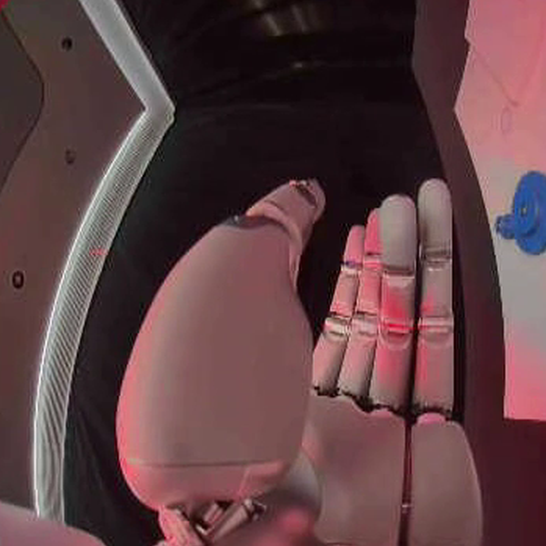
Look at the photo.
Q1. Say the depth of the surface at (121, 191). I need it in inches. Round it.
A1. ~47in

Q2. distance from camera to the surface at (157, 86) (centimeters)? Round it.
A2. ~136cm

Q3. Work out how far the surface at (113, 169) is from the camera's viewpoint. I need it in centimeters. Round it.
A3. ~114cm

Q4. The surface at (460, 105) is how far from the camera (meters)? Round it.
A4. ~0.21m

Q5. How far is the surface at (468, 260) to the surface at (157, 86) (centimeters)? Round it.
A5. ~209cm

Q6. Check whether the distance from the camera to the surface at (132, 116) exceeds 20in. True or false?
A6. True

